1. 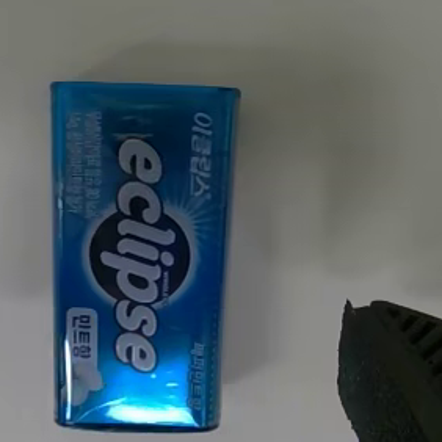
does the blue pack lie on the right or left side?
Left.
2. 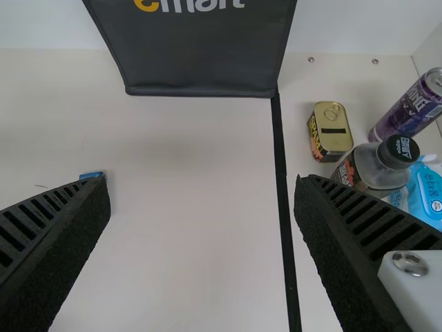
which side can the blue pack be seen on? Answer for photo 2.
Right.
